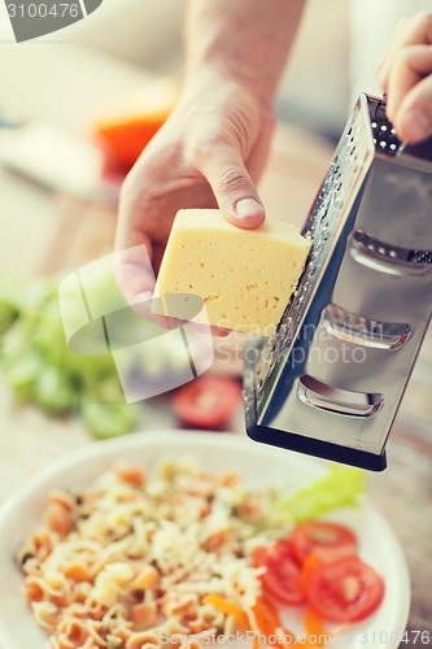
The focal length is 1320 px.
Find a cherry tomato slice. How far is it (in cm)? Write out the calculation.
Location: (344, 589)
Endpoints: (305, 586), (383, 592)
Size in pixels = √((383 − 305)² + (592 − 586)²) = 78 px
True size ≈ 5.0 cm
Depth = focal length × true size ÷ size in pixels = 1320 × 5.0 ÷ 78 = 84.6 cm
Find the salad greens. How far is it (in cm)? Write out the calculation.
Location: (322, 495)
Endpoints: (273, 515), (363, 478)
Size in pixels = √((363 − 273)² + (515 − 478)²) = 97 px
True size ≈ 6.8 cm
Depth = focal length × true size ÷ size in pixels = 1320 × 6.8 ÷ 97 = 92.5 cm
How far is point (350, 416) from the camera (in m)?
0.717
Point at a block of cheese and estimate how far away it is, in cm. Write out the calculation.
Location: (234, 268)
Endpoints: (165, 251), (296, 286)
Size in pixels = √((296 − 165)² + (286 − 251)²) = 136 px
True size ≈ 7.2 cm
Depth = focal length × true size ÷ size in pixels = 1320 × 7.2 ÷ 136 = 69.9 cm
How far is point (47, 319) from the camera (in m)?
1.046
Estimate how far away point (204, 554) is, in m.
0.860
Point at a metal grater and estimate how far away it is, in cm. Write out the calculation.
Location: (350, 303)
Endpoints: (312, 453), (384, 103)
Size in pixels = √((384 − 312)² + (453 − 103)²) = 357 px
True size ≈ 18.9 cm
Depth = focal length × true size ÷ size in pixels = 1320 × 18.9 ÷ 357 = 69.9 cm
